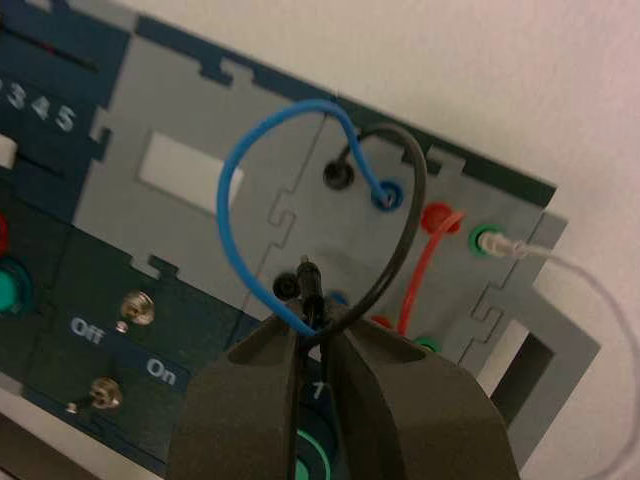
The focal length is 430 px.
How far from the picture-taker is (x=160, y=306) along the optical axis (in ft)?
0.70

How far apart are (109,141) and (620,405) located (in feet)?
1.10

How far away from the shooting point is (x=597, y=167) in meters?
0.26

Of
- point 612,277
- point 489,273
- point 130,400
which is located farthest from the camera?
point 612,277

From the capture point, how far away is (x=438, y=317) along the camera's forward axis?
19.5cm

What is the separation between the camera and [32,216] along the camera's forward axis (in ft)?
0.70

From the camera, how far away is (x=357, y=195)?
0.630 ft

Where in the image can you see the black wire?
[408, 230]

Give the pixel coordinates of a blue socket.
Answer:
[385,195]

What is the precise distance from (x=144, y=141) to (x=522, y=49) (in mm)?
219

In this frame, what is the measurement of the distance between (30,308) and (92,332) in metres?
0.04

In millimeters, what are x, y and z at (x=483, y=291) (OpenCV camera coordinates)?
(71, 23, 191)

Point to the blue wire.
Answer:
(224,190)

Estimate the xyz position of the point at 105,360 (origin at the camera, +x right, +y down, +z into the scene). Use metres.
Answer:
(-0.117, 0.066, 0.222)

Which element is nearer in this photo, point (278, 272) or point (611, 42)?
point (278, 272)

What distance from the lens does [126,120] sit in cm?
20.1

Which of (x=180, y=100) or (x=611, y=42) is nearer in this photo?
(x=180, y=100)

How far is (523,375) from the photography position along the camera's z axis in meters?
0.21

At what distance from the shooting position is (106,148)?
0.670ft

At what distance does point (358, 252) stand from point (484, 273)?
0.180ft
